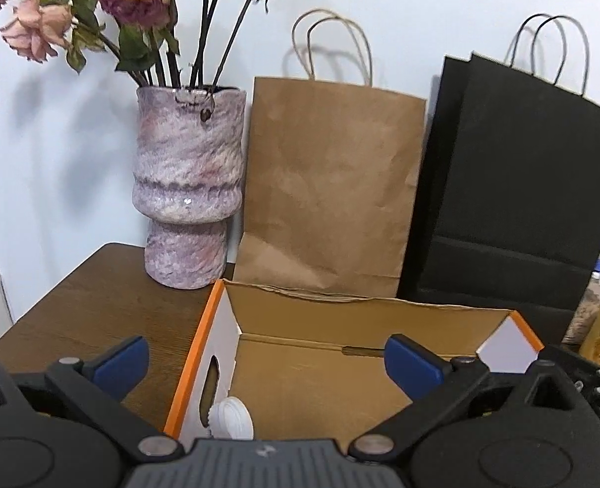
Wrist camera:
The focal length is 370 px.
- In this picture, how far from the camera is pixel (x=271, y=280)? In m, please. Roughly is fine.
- Estimated at 0.46 meters.
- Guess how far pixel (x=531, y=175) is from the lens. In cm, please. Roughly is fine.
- 35 centimeters, roughly.
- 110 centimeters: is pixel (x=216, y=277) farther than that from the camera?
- no
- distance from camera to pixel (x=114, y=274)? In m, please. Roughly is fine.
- 0.45 meters or so.
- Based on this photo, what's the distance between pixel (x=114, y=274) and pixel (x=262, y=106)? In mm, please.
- approx 288 millimeters
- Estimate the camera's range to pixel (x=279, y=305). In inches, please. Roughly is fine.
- It's roughly 14 inches from the lens.
